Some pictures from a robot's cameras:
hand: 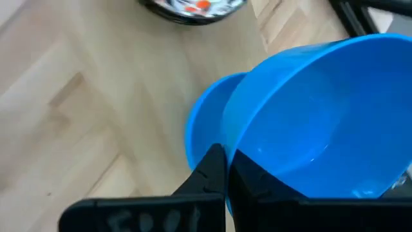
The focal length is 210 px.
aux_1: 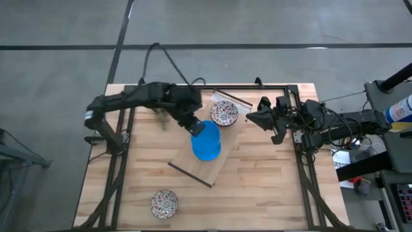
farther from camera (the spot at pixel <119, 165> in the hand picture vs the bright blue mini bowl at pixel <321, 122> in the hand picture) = the spot at pixel <119, 165> in the hand picture
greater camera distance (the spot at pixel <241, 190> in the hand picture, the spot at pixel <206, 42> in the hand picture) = the spot at pixel <206, 42> in the hand picture
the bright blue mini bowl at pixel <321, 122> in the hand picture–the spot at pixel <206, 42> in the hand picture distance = 203 mm
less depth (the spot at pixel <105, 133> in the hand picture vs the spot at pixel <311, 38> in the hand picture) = the spot at pixel <105, 133> in the hand picture
